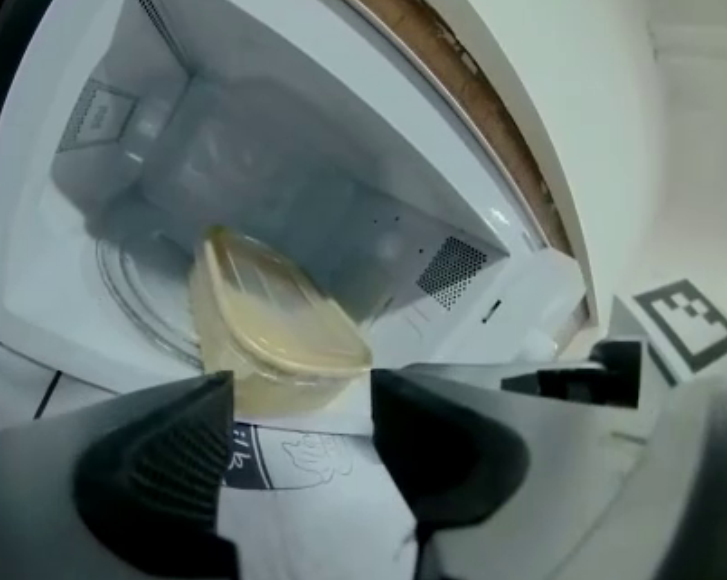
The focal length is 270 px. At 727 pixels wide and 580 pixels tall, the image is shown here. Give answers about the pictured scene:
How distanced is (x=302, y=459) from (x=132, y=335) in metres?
0.162

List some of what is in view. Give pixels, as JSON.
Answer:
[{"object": "container", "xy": [275, 322]}, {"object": "glass turntable", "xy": [138, 293]}]

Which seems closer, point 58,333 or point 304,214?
point 58,333

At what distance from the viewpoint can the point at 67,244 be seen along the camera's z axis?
0.371 feet

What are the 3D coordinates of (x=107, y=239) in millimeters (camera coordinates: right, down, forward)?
(-199, -33, 153)

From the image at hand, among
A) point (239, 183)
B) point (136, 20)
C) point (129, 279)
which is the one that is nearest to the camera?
point (136, 20)

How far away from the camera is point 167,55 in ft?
0.389

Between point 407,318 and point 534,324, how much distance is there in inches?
4.28

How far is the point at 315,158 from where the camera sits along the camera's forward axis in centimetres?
34.6

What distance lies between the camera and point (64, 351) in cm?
9.2

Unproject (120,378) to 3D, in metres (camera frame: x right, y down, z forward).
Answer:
(-0.133, 0.058, 0.117)

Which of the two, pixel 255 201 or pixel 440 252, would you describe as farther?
pixel 255 201

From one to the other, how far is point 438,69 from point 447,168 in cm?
62.9

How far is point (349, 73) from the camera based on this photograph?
90 mm

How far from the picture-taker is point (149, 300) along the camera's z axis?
5.76 inches

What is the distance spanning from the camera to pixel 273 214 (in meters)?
0.361

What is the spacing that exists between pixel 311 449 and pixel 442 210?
0.235m

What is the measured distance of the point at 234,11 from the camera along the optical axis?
0.199ft
